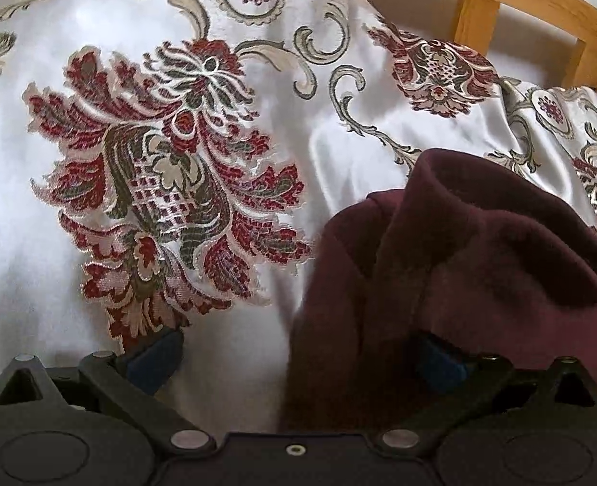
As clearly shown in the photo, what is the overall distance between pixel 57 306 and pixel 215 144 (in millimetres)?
121

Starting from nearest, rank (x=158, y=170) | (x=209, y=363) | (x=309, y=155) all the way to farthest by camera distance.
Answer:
1. (x=209, y=363)
2. (x=158, y=170)
3. (x=309, y=155)

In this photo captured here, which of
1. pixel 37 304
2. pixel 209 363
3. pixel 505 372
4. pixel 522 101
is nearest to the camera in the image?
pixel 505 372

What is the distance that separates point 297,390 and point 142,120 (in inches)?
5.99

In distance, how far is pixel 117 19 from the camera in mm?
174

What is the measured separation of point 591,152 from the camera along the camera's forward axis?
0.27 metres

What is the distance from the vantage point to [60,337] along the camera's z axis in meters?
0.11

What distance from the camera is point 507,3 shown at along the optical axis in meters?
0.29

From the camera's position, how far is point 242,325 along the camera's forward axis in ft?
0.52

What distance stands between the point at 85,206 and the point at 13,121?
0.197ft

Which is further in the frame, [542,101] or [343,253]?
[542,101]

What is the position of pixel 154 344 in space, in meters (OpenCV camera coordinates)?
(-0.050, 0.035, 0.115)

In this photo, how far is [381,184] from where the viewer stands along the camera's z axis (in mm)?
223

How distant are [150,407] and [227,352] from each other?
0.265 ft

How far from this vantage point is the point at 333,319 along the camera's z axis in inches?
6.18

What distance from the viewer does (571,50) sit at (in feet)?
1.04

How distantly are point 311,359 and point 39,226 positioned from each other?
12.7 centimetres

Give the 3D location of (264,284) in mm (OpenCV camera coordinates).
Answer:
(-16, 20, 171)

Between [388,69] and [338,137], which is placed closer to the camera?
[338,137]

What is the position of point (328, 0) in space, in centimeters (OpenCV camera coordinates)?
(2.7, -22.3, 27.5)

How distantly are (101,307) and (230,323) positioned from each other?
0.189 feet

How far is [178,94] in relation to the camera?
18.7cm

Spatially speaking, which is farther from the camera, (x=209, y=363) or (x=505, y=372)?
(x=209, y=363)
